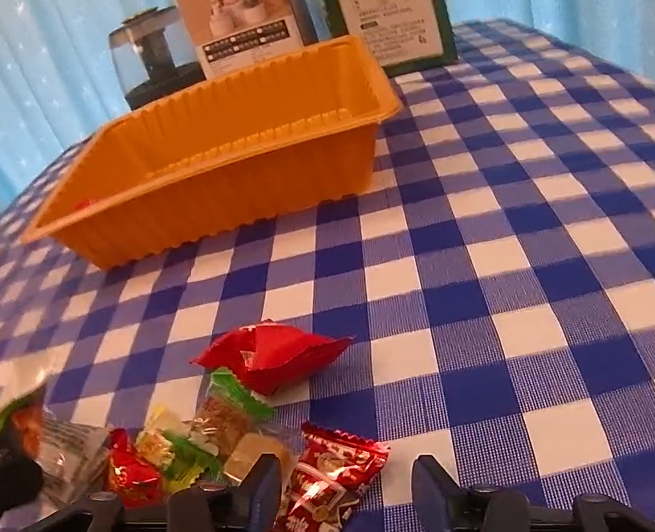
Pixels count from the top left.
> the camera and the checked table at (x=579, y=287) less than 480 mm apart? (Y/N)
Y
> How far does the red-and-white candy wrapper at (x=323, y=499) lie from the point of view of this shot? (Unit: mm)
149 mm
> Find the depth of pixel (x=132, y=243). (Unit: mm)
339 mm
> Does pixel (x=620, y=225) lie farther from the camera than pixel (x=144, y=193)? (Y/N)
N
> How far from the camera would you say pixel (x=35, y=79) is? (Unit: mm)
985 mm
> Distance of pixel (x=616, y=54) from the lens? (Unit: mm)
704 mm
